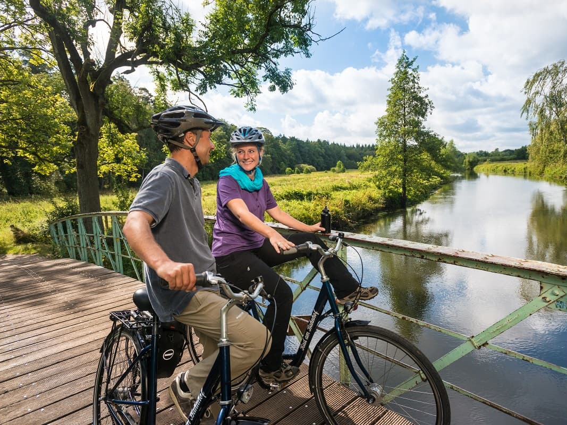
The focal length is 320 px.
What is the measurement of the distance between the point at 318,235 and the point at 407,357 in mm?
1069

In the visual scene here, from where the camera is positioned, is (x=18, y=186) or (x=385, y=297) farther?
(x=18, y=186)

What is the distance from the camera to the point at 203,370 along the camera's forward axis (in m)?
1.56

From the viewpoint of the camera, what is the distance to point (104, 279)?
5759 millimetres

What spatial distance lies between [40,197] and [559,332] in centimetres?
3251

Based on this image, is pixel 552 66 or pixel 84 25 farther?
pixel 552 66

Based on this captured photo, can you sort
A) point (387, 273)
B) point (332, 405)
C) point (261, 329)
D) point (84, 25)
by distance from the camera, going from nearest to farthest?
point (261, 329) < point (332, 405) < point (84, 25) < point (387, 273)

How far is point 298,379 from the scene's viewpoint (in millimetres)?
2526

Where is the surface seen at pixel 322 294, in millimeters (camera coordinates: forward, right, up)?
(1956, 239, -501)

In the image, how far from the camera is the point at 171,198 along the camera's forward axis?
152 cm

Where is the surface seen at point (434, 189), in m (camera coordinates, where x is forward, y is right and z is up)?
(41.98, 20.17, 3.00)

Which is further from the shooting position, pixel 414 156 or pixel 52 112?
pixel 414 156

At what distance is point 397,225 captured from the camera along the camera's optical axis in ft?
62.0

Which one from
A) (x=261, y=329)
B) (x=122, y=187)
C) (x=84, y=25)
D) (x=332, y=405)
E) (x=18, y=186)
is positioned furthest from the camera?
(x=18, y=186)

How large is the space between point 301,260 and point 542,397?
8260 millimetres

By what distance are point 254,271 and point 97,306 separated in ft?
11.3

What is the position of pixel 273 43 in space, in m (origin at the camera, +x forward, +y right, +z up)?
(9.20, -0.27, 4.82)

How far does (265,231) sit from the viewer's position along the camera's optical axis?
1.88 metres

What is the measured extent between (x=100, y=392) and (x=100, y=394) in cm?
2

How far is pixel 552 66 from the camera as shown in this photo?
2708 centimetres

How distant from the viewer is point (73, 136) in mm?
12800

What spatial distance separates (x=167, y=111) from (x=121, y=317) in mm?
1207

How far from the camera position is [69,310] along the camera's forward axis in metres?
4.41
